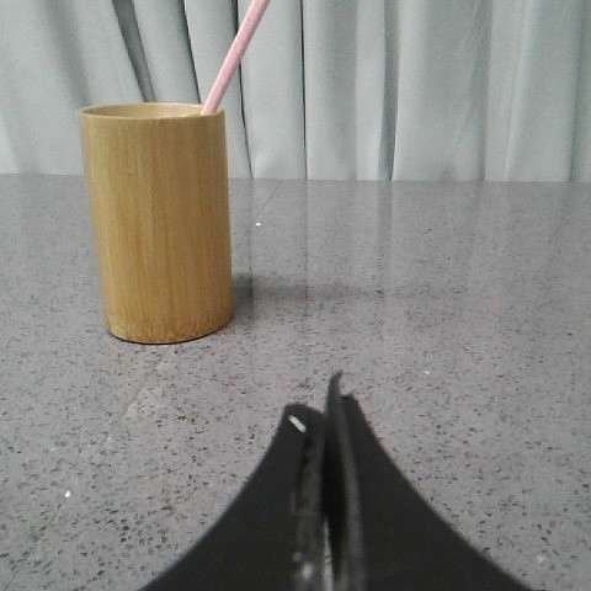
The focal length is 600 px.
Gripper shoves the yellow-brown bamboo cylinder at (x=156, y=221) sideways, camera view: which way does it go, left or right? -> Left
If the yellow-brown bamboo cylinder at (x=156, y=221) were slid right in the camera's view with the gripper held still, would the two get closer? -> Yes
